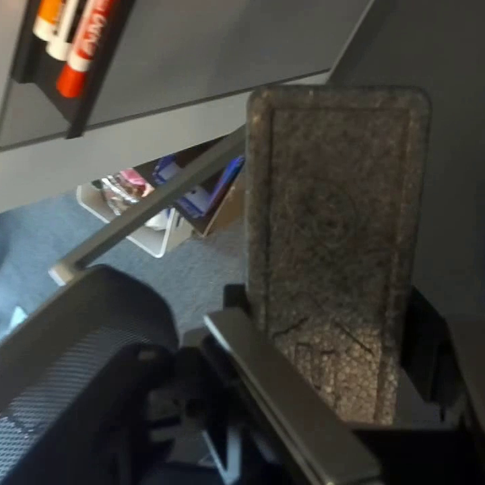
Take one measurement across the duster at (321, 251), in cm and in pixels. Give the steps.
Real size ≈ 4.9 cm
Opposite edges: (248, 248), (413, 257)
Apparent size = sqrt((413 - 248)^2 + (257 - 248)^2) = 165 px
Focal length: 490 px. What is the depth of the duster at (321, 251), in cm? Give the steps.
Distance = focal length * real size / apparent size = 490 * 4.9 / 165 = 14.6 cm
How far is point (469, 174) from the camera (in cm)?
37.9
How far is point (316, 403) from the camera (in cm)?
9.1
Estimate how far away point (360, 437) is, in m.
0.08
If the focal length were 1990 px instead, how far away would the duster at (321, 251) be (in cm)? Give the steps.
Distance = focal length * real size / apparent size = 1990 * 4.9 / 165 = 59.1 cm
